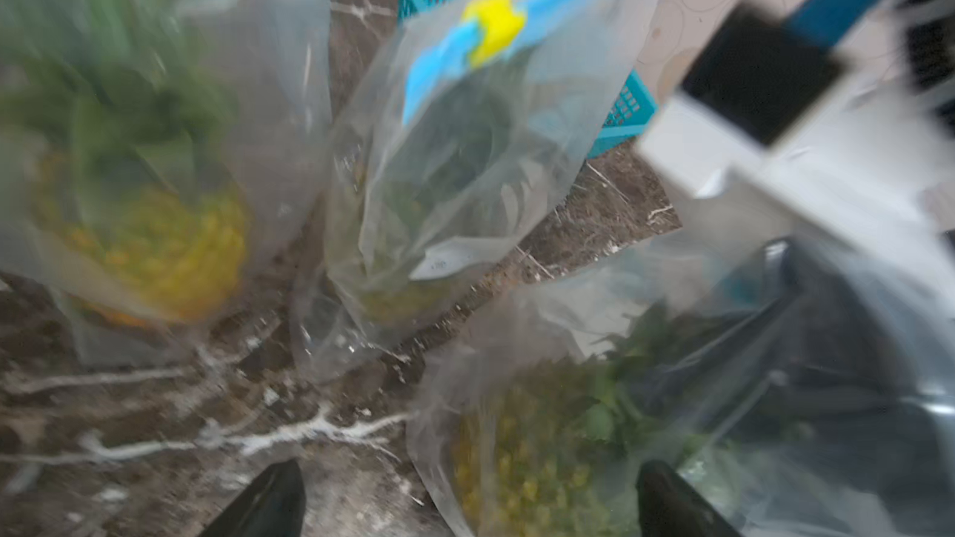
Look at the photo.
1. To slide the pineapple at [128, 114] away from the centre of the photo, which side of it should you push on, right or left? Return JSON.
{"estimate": "right"}
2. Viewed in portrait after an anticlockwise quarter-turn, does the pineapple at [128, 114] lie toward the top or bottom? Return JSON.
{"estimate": "bottom"}
